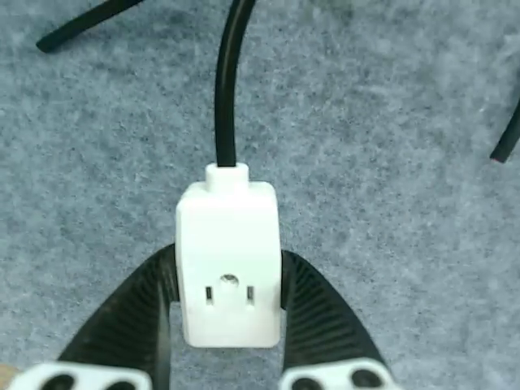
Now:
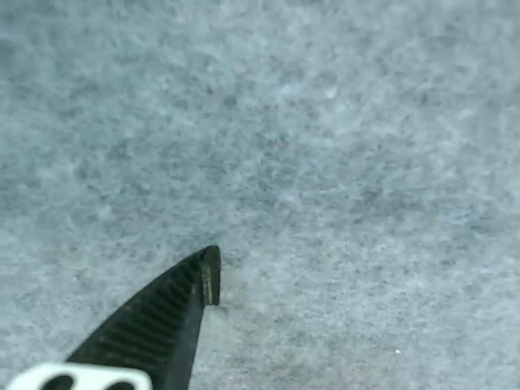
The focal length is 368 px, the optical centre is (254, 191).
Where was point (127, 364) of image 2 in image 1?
on the gripper
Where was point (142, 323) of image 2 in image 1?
on the gripper
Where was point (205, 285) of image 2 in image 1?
on the gripper
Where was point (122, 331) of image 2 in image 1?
on the gripper
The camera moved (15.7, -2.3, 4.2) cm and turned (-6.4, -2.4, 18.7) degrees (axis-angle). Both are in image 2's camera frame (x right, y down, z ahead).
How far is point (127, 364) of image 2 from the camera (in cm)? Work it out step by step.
Match in image 1: it moves with the camera, so can't triangulate
Depth by eye: about 8.0 cm
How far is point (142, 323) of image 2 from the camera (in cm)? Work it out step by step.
Match in image 1: it moves with the camera, so can't triangulate
Depth by eye: about 9.2 cm
